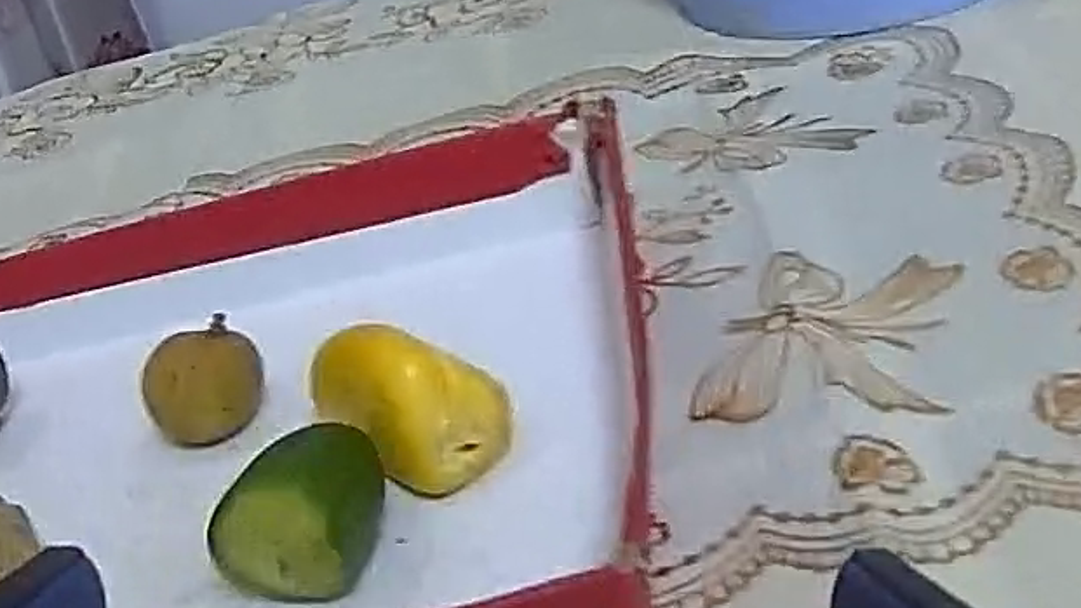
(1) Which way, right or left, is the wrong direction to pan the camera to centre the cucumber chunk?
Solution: Right.
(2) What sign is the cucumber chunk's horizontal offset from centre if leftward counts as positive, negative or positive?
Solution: Positive.
